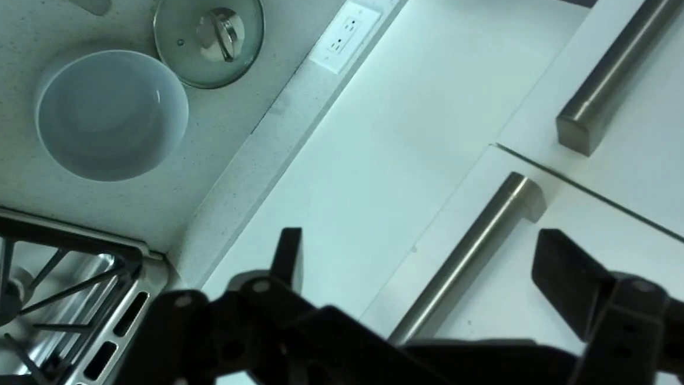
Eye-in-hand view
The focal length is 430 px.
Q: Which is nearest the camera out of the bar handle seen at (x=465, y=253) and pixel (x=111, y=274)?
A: bar handle seen at (x=465, y=253)
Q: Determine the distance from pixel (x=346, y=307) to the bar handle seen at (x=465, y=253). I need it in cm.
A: 42.5
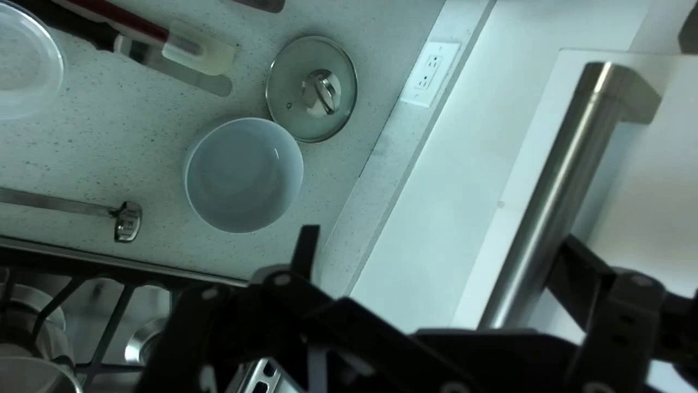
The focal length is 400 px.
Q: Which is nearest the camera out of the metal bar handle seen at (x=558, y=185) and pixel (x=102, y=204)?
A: metal bar handle seen at (x=558, y=185)
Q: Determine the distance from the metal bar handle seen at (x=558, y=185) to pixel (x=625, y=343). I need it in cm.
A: 6.9
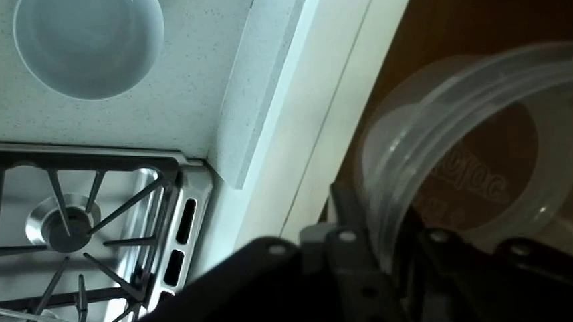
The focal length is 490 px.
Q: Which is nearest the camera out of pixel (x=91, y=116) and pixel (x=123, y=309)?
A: pixel (x=91, y=116)
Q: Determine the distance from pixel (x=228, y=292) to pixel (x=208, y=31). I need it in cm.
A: 70.8
